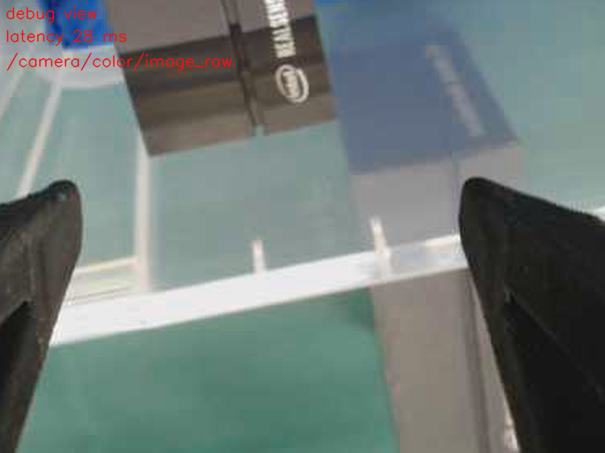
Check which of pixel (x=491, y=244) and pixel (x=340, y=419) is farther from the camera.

pixel (x=340, y=419)

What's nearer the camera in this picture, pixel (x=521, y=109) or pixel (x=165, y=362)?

pixel (x=521, y=109)

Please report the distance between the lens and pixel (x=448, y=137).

29.2 cm

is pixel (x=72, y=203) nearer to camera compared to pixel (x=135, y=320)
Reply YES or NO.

YES

